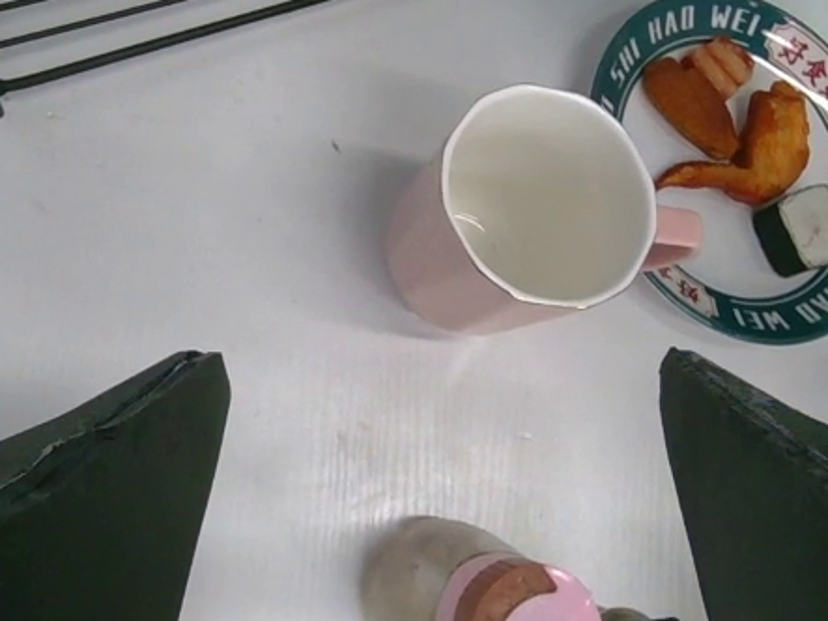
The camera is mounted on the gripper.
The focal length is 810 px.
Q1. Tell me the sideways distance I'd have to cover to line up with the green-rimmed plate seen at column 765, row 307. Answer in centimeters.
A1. My estimate is 16.9 centimeters to the right.

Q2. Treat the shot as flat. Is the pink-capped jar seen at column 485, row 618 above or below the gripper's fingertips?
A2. The pink-capped jar seen at column 485, row 618 appears below the gripper's fingertips in the shot.

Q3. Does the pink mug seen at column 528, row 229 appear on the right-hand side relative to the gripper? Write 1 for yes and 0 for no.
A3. 1

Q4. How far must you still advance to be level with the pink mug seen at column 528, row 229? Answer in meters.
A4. 0.162 meters or so.

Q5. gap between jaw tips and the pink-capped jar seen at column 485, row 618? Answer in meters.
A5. It measures 0.136 meters.

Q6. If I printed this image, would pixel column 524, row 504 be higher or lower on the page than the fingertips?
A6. In the image, pixel column 524, row 504 appears lower than the fingertips.

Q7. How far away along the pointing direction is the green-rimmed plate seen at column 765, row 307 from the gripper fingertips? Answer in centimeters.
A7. I'd say 17.8 centimeters.

